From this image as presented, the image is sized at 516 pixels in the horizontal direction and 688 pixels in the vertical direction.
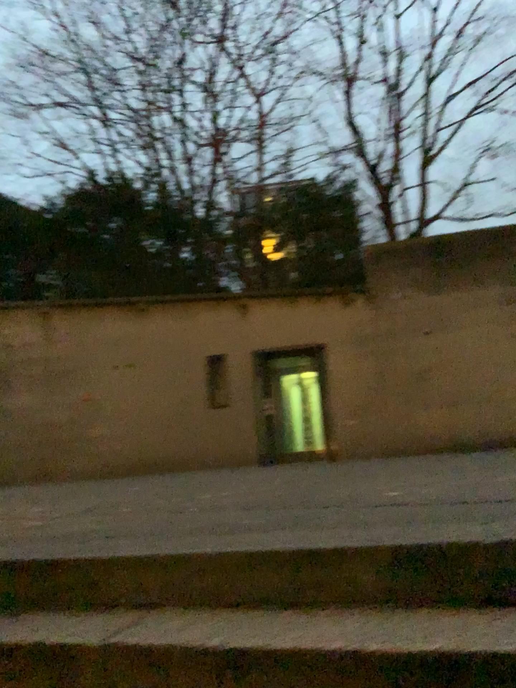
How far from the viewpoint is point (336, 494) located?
4.00 meters

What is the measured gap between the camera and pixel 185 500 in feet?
13.4

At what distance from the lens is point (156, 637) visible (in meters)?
1.51

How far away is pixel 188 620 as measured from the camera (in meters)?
1.55

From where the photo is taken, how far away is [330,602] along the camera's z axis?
161 cm

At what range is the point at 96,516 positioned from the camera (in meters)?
3.93

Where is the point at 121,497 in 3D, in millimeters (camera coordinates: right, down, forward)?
(-1071, 1266, 4531)

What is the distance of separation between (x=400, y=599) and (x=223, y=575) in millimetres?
530

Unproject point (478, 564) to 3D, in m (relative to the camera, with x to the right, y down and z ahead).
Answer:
(0.60, 0.62, 1.55)

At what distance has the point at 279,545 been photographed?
176cm

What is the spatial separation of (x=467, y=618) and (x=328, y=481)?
301cm

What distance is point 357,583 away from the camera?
5.24 ft

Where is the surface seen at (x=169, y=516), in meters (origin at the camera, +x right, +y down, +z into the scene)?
(-0.53, 1.09, 3.49)

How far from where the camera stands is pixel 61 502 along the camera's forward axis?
4.41m

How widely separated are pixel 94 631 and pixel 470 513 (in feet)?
3.76
